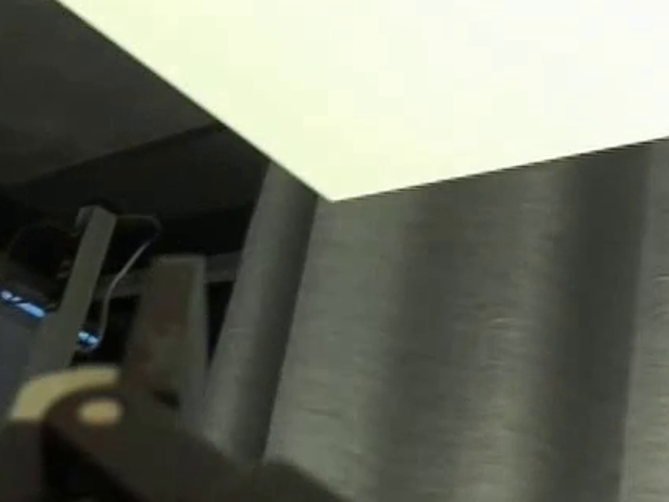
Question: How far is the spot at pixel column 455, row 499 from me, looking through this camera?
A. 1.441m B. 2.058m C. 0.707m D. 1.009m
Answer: D. 1.009m

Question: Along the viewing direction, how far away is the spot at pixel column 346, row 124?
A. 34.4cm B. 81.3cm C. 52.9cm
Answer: B. 81.3cm

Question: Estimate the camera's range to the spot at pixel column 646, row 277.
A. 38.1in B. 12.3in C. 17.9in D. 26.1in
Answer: A. 38.1in

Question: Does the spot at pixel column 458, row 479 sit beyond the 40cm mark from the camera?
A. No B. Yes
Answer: B. Yes

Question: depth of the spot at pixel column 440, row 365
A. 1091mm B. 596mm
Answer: A. 1091mm

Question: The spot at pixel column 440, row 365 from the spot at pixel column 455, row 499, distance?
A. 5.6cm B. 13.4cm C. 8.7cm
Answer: B. 13.4cm

